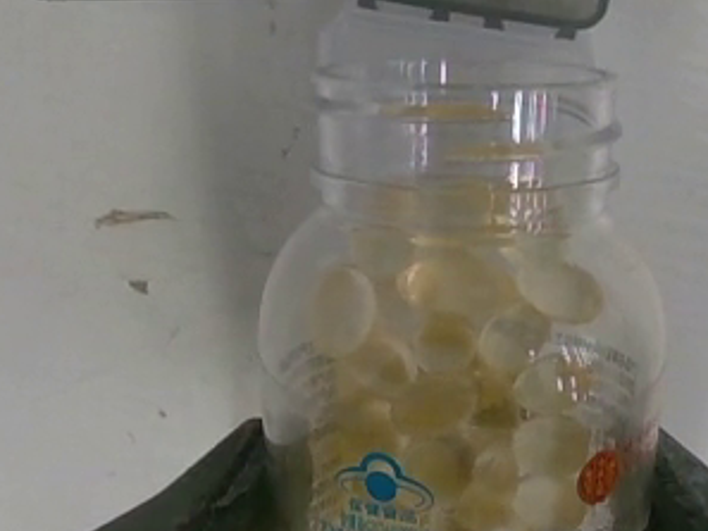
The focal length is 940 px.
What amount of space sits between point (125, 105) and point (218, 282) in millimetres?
39

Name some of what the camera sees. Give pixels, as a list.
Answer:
- clear pill bottle (463,339)

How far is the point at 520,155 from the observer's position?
0.311 ft

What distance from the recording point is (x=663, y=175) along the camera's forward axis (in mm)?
163

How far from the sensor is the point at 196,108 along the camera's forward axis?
0.568 ft

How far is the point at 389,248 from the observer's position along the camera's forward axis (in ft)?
0.324

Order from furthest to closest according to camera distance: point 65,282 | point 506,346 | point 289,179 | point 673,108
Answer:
1. point 65,282
2. point 289,179
3. point 673,108
4. point 506,346

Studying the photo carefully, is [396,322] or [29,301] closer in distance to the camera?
[396,322]

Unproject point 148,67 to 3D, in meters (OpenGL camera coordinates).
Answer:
(-0.035, 0.034, -0.170)

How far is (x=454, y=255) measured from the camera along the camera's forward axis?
9.7 cm

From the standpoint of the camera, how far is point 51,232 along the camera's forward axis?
0.194 m

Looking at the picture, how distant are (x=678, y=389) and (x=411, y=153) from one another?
0.118 metres

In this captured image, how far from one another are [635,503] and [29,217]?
0.443 feet

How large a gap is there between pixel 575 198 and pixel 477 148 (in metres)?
0.013

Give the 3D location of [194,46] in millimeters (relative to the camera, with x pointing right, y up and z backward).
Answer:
(-27, 37, -166)

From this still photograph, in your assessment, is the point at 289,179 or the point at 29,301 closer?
the point at 289,179

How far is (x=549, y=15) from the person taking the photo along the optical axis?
13.1 cm

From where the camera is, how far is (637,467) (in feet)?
0.347
